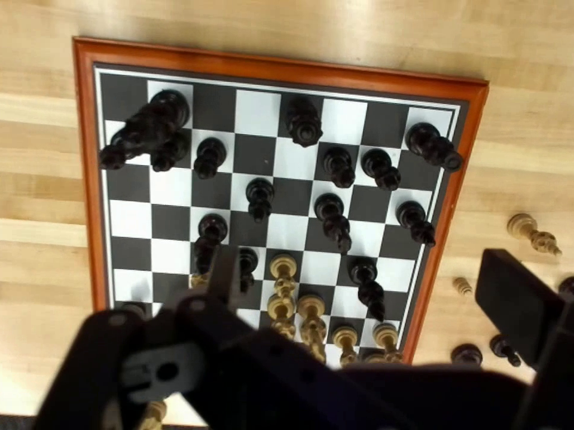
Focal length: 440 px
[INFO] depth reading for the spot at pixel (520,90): 41.7 cm.
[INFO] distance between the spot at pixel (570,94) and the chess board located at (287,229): 29.9 cm.
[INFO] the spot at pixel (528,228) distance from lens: 45.8 cm.
